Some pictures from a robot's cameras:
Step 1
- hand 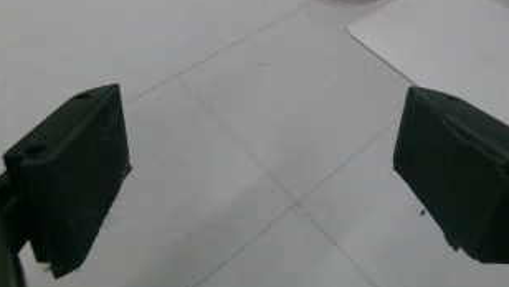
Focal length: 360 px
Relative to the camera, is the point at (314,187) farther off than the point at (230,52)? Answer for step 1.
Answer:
No
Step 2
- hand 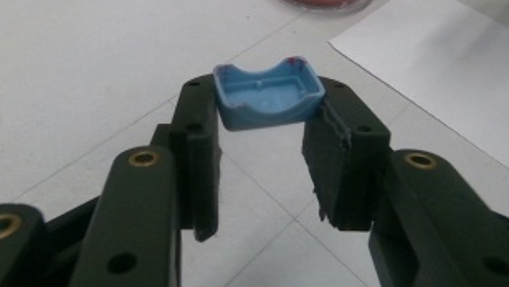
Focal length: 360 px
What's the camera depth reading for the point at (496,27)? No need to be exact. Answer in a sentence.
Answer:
Measured from the camera, the point at (496,27) is 10 in away.
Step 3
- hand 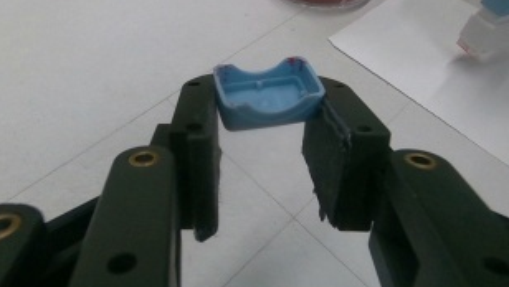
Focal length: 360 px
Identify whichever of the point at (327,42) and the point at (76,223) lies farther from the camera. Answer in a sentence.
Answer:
In terms of distance to the camera, between the point at (327,42) and the point at (76,223) the larger belongs to the point at (327,42).
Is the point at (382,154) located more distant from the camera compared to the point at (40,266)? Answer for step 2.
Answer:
Yes
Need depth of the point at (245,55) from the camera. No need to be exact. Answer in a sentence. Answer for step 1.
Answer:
Seen from the camera, the point at (245,55) lies at a depth of 8 in.
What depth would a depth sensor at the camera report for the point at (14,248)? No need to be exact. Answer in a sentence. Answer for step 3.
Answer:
Relative to the camera, the point at (14,248) sits at a depth of 2 in.
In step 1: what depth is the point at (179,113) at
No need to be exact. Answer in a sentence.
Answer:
The distance between the lens and the point at (179,113) is 7 in.
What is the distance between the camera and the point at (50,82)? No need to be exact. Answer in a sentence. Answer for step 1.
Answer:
As far as I can tell, the point at (50,82) is 7 in from the camera.
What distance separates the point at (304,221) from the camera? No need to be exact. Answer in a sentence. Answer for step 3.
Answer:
The distance between the camera and the point at (304,221) comes out to 6 in.
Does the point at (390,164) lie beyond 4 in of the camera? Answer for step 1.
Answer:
Yes
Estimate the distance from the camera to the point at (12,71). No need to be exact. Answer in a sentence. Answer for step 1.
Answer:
Measured from the camera, the point at (12,71) is 7 in away.
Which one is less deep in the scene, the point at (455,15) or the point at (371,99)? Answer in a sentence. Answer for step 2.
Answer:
Looking at the point at (455,15) and the point at (371,99), what sits nearer the lens is the point at (371,99).
